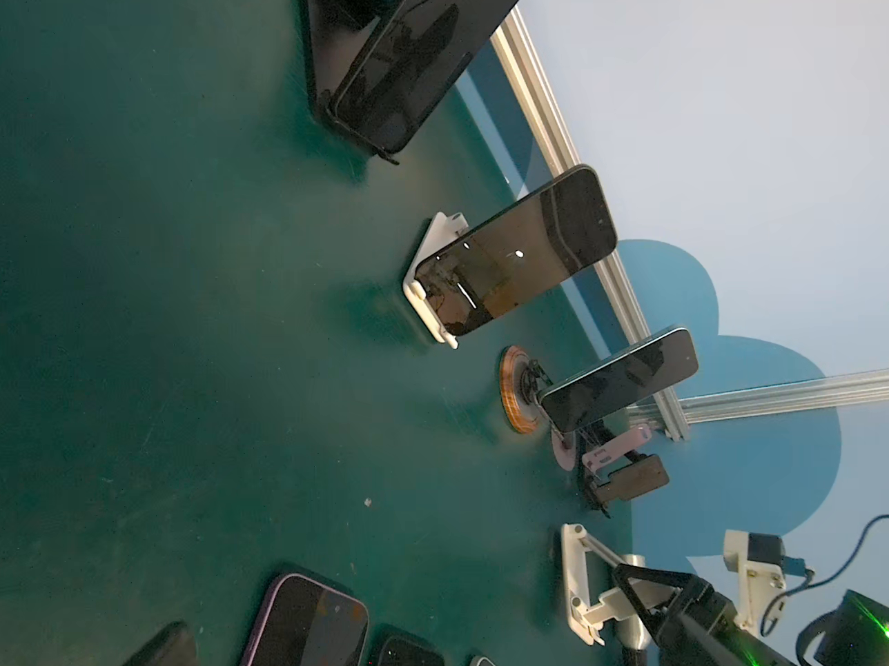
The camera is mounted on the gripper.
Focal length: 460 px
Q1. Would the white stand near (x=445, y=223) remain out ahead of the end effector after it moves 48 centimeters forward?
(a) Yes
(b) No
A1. b

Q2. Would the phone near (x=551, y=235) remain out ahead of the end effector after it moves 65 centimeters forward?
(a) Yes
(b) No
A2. b

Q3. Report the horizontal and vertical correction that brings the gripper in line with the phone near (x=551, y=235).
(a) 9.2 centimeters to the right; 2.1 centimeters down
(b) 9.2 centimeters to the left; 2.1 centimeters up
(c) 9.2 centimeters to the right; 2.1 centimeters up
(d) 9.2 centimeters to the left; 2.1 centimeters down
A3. c

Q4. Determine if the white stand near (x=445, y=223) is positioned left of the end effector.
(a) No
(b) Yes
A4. a

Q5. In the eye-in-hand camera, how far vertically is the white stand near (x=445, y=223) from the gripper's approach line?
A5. 1.2 centimeters up.

